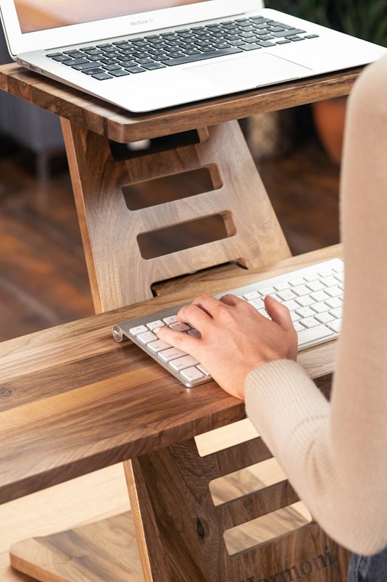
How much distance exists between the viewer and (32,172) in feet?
13.4

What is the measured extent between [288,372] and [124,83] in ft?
1.14

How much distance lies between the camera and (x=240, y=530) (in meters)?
1.86

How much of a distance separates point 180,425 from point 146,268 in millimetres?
408

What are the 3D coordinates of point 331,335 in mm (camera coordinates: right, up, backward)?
(145, -46, -1241)

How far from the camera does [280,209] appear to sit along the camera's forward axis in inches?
147

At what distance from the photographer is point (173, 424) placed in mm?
1058

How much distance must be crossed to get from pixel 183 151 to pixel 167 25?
0.20m

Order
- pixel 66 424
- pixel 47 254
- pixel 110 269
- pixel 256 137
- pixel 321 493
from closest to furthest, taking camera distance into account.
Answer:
pixel 321 493 < pixel 66 424 < pixel 110 269 < pixel 47 254 < pixel 256 137

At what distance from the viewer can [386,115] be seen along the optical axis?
738 mm

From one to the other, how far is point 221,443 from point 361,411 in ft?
4.71

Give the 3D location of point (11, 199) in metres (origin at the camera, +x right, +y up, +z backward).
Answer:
(-0.60, 0.30, -3.87)

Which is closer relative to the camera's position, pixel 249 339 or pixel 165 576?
pixel 249 339

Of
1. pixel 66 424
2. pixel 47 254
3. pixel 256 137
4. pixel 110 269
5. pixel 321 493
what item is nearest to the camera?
pixel 321 493

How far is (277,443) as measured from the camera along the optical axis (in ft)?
3.13

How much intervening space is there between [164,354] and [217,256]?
359 millimetres

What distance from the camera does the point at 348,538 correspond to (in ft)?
2.84

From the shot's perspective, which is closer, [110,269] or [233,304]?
[233,304]

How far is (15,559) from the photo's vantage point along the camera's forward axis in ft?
6.24

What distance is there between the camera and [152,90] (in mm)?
1149

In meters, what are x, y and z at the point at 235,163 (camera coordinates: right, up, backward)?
(0.05, 0.17, -1.54)

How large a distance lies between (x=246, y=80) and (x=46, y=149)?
111 inches

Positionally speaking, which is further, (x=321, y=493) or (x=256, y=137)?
(x=256, y=137)
